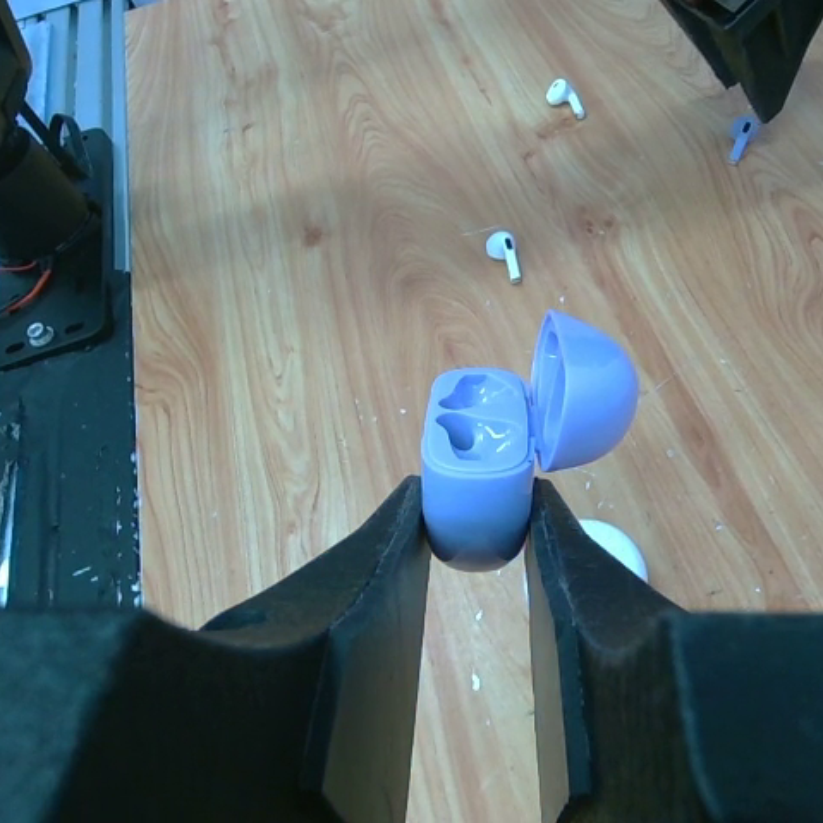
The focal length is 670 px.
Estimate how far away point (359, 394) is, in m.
0.343
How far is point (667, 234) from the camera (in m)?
0.368
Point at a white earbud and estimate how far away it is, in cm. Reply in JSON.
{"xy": [560, 93], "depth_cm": 42.6}
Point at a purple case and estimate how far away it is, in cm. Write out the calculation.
Pixel: (488, 428)
Edge pixels: (425, 521), (600, 332)
Size in pixels = √((600 - 425)² + (521 - 332)²) = 258 px
Physical size ≈ 4.7 cm
Distance = focal length × physical size / size in pixels = 670 × 4.7 / 258 = 12.2 cm
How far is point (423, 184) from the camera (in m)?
0.414
